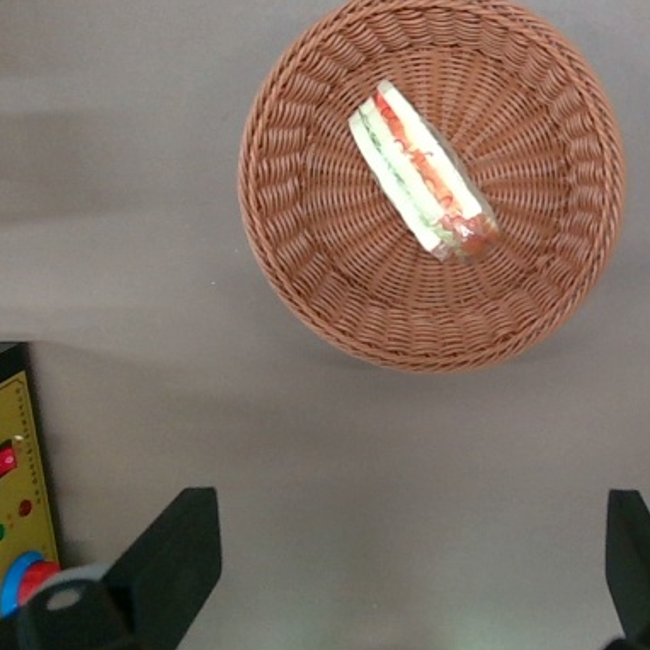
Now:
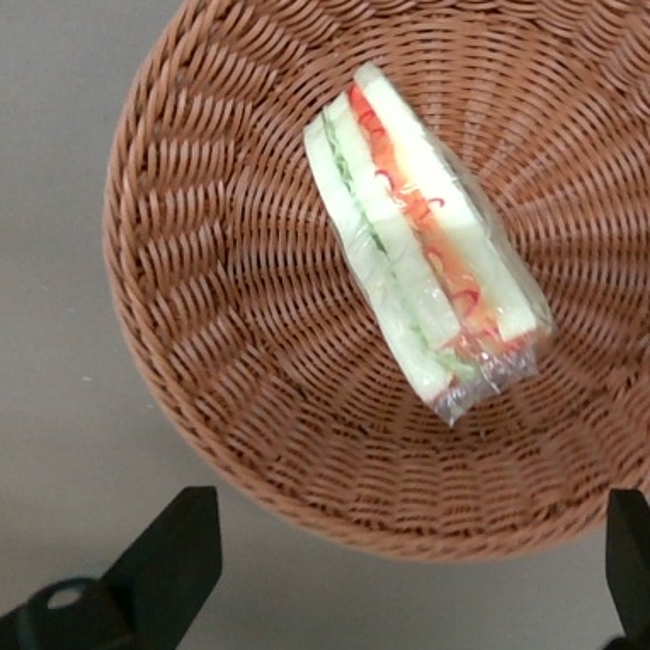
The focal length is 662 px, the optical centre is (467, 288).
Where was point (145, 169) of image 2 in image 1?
[261, 146]
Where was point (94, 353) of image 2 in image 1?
[219, 265]
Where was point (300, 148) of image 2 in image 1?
[345, 131]
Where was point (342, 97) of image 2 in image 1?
[370, 100]
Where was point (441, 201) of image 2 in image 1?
[431, 153]
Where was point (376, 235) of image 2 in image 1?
[397, 174]
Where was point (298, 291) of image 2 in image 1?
[345, 219]
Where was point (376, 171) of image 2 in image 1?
[395, 140]
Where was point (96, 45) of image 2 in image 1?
[218, 74]
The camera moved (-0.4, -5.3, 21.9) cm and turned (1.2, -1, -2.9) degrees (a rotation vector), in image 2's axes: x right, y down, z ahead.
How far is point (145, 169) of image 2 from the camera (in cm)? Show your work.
Same point in image 1: (261, 146)
Lens distortion: small
Without the rotation = (261, 146) rotated by (-1.2, 1, 2.9) degrees = (281, 151)
Parallax in x = 281 - 145 = 136 px
Pixels from centre = 281 - 467 = -186 px
Depth = (focal length · move right - pixels from centre · move ahead) / parallax = (662 · (-0.4) - (-186) · 21.9) / 136 = (-264.8 - (-4073.4)) / 136 = 3808.6 / 136 = 28.0 cm
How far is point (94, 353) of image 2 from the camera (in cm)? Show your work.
Same point in image 1: (219, 265)
Lens distortion: small
Without the rotation = (219, 265) rotated by (-1.2, 1, 2.9) degrees = (233, 267)
Parallax in x = 233 - 94 = 139 px
Pixels from centre = 233 - 467 = -234 px
Depth = (focal length · move right - pixels from centre · move ahead) / parallax = (662 · (-0.4) - (-234) · 21.9) / 139 = (-264.8 - (-5124.6)) / 139 = 4859.8 / 139 = 35.0 cm
